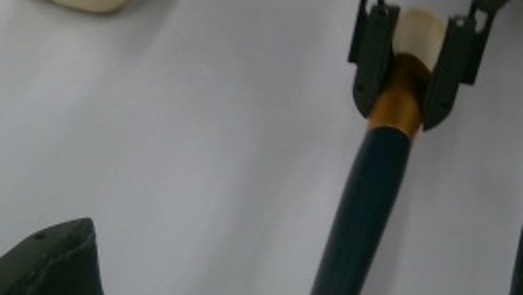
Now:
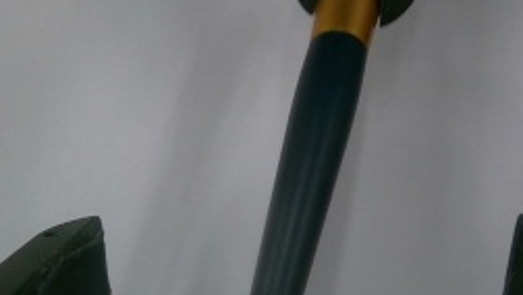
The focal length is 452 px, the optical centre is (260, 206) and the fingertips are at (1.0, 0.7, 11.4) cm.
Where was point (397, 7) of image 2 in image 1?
[436, 116]
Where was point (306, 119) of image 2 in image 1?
[359, 184]
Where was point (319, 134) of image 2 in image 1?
[369, 196]
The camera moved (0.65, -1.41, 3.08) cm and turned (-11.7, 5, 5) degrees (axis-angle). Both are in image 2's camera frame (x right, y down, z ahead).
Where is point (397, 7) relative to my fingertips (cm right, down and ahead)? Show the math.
Same point in image 1: (436, 116)
Lens distortion: small
Corrected for the turn = (436, 116) rotated by (11.7, -5, -5) degrees = (389, 5)
Disparity in x = 389 - 397 = -8 px, too small to triangulate
Depth ≈ 13.2 cm
Right of the camera = (x - centre x) × depth / focal length = (397 - 260) × 13.2 / 452 = 4.0 cm
Down from the camera = (y - centre y) × depth / focal length = (7 - 206) × 13.2 / 452 = -5.8 cm
Offset = (right, down, depth) - fingertips = (4.0, -5.8, 13.2) - (1.0, 0.7, 11.4) = (3.0, -6.5, 1.8) cm
Between the fingers? no
